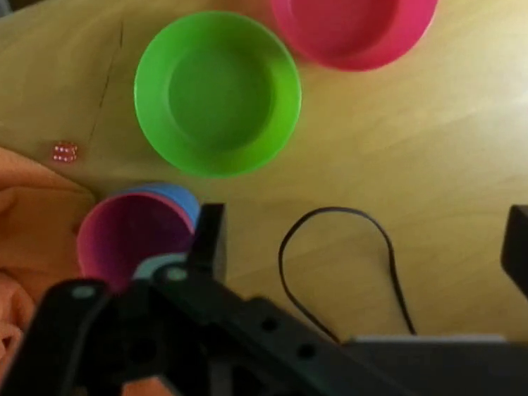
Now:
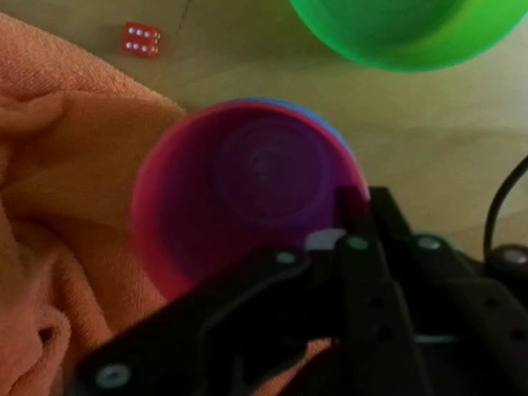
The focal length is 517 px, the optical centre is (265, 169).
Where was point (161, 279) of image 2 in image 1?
hidden
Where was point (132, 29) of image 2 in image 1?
[57, 147]
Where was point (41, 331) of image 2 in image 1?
[4, 339]
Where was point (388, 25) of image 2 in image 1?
[221, 138]
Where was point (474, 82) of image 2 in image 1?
[278, 171]
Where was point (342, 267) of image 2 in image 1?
on the gripper
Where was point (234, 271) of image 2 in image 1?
on the gripper
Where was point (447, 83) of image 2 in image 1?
[261, 172]
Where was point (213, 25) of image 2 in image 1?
[110, 140]
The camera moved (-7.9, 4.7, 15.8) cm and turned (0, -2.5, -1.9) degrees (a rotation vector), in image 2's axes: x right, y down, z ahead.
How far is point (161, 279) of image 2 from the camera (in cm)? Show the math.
In image 1: hidden, so can't triangulate
Depth ≈ 17.5 cm
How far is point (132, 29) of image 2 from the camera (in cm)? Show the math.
In image 1: (57, 147)
Lens distortion: small
With the camera's turn undone = (57, 147) rotated by (0, 2.5, 1.9) degrees = (84, 141)
Disparity in y = 141 - 29 = 112 px
Pixels from centre = 141 - 169 = -28 px
Depth = (focal length * move down - pixels from centre * move ahead) / disparity = (517 * 4.7 - (-28) * 15.8) / 112 = (2429.9 - (-442.4)) / 112 = 2872.3 / 112 = 25.6 cm
